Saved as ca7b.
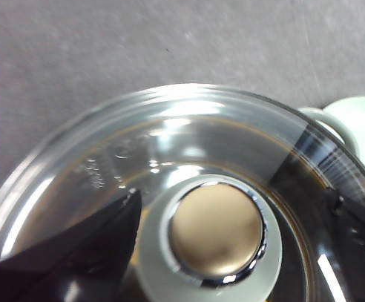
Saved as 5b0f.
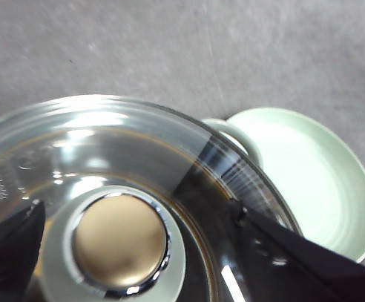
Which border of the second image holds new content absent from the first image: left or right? Right.
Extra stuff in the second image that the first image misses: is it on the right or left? Right.
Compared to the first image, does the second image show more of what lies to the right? Yes.
